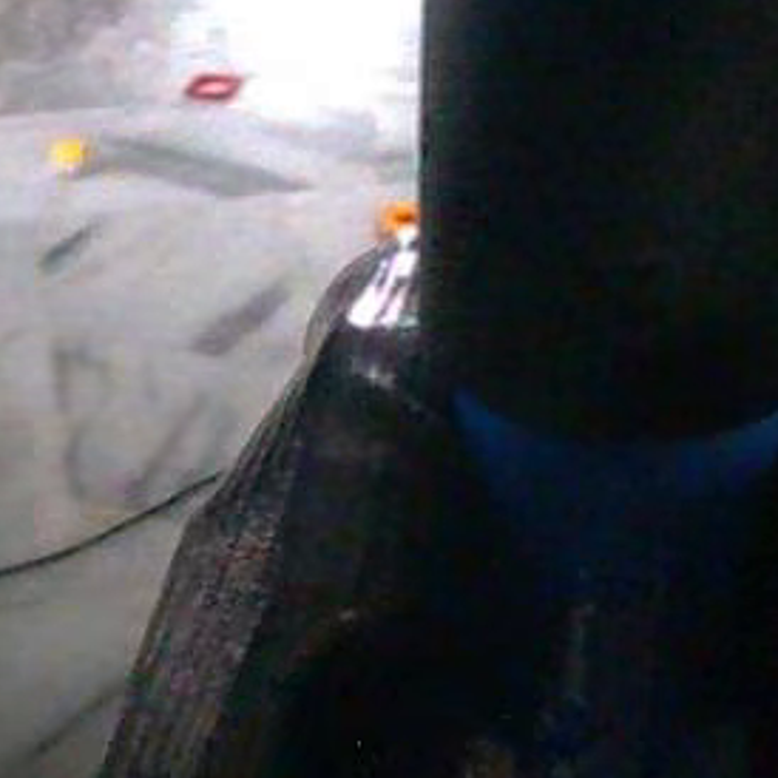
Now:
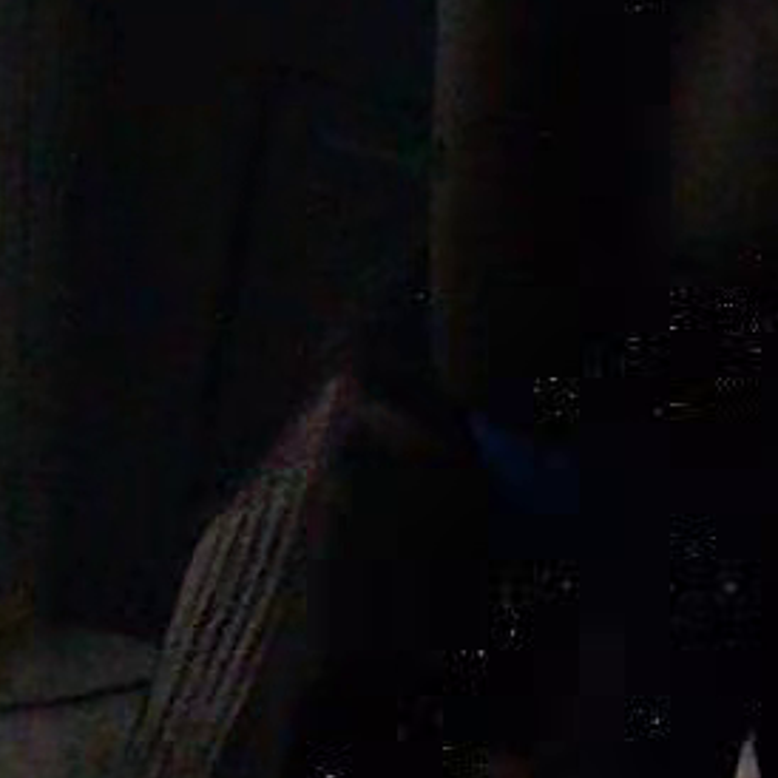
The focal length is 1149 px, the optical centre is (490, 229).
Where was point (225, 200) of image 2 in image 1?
out of view
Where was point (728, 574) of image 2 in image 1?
on the gripper
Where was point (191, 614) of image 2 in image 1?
on the gripper
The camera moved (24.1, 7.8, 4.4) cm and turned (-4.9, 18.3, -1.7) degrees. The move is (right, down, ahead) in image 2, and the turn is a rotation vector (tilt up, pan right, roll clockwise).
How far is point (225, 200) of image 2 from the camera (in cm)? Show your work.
Same point in image 1: out of view, so can't triangulate
Depth by eye ≈ 62.9 cm
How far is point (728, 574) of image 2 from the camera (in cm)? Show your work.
Same point in image 1: it moves with the camera, so can't triangulate
Depth by eye ≈ 6.8 cm
